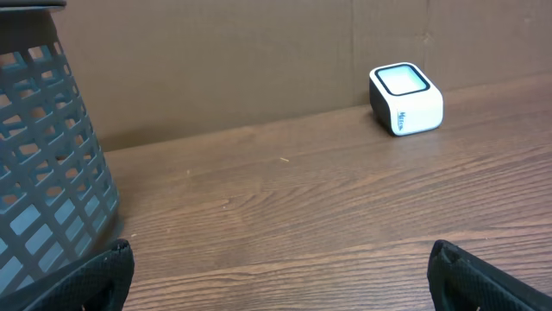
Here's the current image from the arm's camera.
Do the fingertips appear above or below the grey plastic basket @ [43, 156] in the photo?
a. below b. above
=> a
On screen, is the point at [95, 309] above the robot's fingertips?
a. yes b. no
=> b
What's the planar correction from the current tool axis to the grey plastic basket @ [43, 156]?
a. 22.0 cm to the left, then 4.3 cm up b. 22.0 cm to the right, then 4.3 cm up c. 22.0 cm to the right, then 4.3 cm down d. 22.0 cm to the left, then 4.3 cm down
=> d
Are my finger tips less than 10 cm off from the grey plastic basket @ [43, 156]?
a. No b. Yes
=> a
